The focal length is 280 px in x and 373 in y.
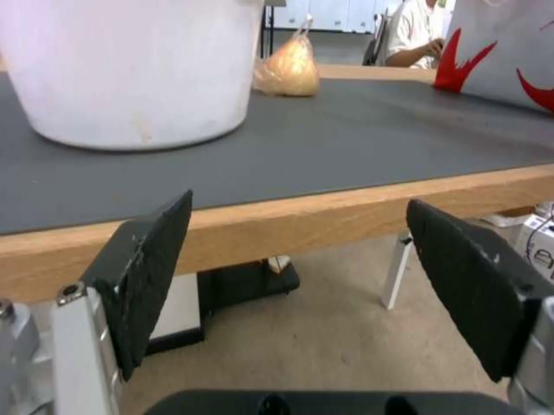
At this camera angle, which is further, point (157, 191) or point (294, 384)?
point (294, 384)

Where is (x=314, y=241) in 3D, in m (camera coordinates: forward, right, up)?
(0.227, 0.030, -0.019)

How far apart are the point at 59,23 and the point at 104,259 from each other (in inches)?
6.40

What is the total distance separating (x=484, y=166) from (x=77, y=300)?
13.27 inches

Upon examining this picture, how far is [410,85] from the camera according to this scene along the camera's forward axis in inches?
22.84

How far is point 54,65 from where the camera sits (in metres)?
0.188

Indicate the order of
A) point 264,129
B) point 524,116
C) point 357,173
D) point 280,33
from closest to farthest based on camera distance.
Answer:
point 357,173
point 264,129
point 524,116
point 280,33

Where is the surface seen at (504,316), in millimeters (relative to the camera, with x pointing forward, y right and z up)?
(79, 65, -23)

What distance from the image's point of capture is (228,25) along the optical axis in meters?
0.226

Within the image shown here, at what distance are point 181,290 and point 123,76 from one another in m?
0.905

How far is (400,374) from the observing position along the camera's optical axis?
102.3cm

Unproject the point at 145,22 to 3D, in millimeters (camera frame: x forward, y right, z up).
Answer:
(191, -90, 96)

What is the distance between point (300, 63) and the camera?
0.397m

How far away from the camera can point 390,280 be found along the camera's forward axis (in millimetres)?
1224

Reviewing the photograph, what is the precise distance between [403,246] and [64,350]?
1.239 meters

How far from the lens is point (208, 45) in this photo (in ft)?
0.729

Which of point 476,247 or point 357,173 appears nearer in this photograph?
point 476,247

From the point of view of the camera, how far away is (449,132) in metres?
0.348

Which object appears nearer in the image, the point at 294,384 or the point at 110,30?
the point at 110,30

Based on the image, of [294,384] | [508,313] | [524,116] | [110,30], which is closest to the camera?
[508,313]

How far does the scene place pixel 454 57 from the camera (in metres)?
0.538

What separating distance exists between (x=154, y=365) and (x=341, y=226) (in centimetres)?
99.4

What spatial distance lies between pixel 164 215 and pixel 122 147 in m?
0.161
